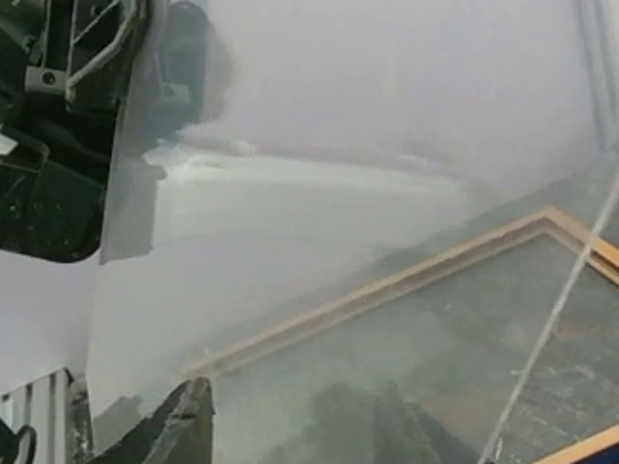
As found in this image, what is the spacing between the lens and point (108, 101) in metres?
0.387

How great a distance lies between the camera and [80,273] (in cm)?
92.1

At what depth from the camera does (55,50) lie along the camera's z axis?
402mm

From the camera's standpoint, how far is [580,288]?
0.748 m

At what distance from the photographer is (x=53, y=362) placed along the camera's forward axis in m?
0.950

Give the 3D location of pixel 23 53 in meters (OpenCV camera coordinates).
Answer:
(-0.146, -0.090, 0.422)

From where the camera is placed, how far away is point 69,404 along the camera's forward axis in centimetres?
87.5

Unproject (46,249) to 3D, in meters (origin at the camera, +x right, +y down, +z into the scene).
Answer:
(-0.153, 0.010, 0.472)

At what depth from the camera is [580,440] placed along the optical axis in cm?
58.6

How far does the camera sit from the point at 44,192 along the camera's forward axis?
0.455 metres

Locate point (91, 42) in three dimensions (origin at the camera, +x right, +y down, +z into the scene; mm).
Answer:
(-102, -88, 391)

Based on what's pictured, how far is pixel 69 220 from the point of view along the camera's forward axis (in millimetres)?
463
